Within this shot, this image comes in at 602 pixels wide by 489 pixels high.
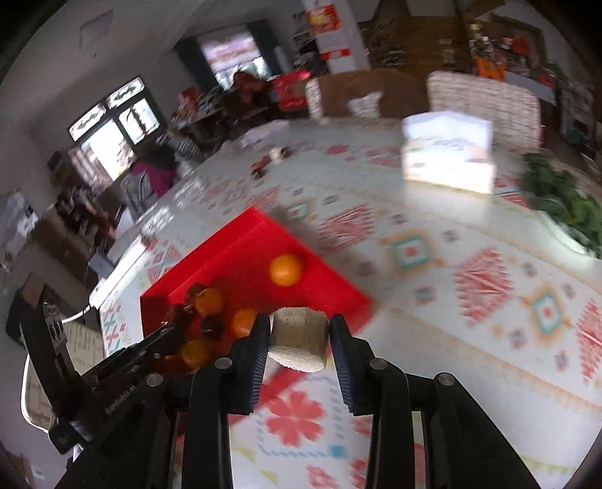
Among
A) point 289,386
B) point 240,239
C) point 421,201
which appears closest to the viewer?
point 289,386

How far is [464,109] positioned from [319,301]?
764 mm

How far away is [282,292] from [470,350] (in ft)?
0.665

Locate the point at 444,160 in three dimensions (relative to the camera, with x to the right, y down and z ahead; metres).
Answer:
(0.201, -0.136, 0.247)

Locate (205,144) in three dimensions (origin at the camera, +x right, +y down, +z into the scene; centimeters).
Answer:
(-158.6, -199.0, 339.9)

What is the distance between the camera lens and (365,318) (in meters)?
0.192

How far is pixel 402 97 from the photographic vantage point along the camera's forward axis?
582 millimetres

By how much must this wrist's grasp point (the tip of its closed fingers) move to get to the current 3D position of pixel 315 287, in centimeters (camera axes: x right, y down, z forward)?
(1.8, -0.7, 11.5)

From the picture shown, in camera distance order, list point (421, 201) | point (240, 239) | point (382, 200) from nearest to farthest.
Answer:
point (421, 201), point (382, 200), point (240, 239)

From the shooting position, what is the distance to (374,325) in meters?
0.199

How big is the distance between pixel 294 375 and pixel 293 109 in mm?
2789

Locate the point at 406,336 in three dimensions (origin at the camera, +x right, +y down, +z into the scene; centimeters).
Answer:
(9.7, 6.8, 18.1)

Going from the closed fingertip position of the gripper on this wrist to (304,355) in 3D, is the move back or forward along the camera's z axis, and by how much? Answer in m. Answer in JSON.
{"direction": "back", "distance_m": 0.024}

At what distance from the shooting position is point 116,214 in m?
3.414

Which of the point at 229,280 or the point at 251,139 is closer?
the point at 229,280

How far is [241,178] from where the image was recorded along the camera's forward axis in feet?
1.671

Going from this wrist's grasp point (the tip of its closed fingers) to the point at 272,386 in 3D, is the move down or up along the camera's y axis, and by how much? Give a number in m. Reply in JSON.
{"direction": "down", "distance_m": 0.066}

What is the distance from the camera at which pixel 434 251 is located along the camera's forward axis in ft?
0.736

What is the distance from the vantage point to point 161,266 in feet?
1.275

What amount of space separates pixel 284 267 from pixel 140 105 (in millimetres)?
5426

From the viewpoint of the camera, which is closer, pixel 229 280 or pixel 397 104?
pixel 229 280

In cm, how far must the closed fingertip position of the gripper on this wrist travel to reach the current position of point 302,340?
2.5

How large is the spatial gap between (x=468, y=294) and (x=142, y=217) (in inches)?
32.92

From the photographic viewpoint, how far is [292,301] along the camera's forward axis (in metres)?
0.242

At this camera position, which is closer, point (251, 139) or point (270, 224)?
point (270, 224)

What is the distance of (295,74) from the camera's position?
2016 millimetres

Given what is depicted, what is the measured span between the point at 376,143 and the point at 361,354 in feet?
1.513
